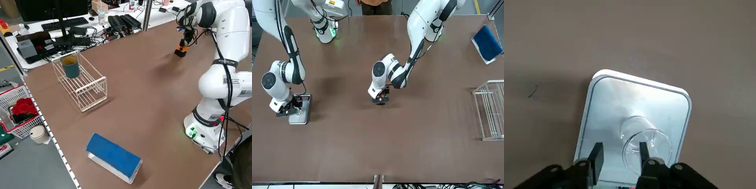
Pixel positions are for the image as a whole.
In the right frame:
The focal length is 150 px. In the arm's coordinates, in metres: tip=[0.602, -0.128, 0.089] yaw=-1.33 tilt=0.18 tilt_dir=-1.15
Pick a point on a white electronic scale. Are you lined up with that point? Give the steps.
White electronic scale: pixel (637, 102)
Where the gripper would land: (618, 134)
Offset right in the image ≈ 0.027 m
Offset up in the image ≈ 0.041 m
Image right, in the arm's axes = (cos(yaw), sin(yaw)) = (cos(-1.33), sin(-1.33)) = (0.238, -0.971)
Image up, in the arm's axes = (-sin(yaw), cos(yaw)) = (0.971, 0.238)
Move = offset right × image right + offset up × image up = 0.027 × (0.238, -0.971) + 0.041 × (0.971, 0.238) = (0.046, -0.016) m
New position = tip + move = (0.602, -0.128) + (0.046, -0.016) = (0.648, -0.144) m
Distance to move = √(0.046² + (-0.016)²) = 0.049 m
Lined up (within 0.02 m)? 0.049 ≥ 0.02, so no
